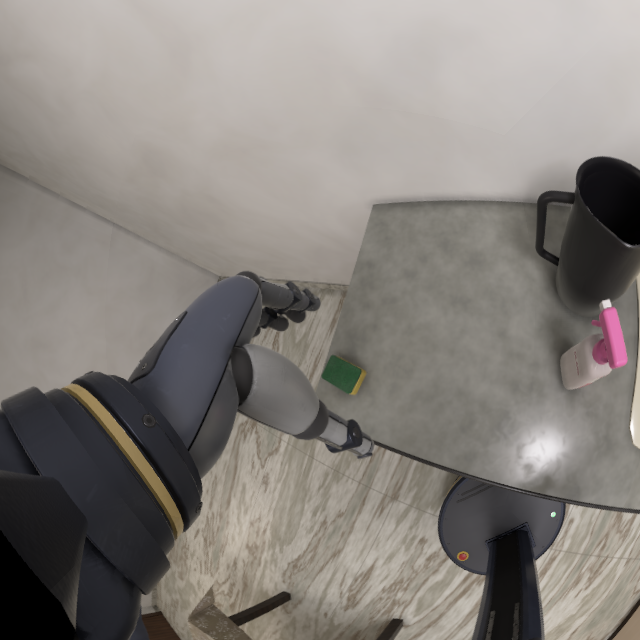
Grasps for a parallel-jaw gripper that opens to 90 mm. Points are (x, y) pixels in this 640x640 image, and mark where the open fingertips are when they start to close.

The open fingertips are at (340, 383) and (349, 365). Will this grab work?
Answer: No

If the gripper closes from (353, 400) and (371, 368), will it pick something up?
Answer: No

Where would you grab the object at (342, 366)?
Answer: [[338, 390], [353, 359]]

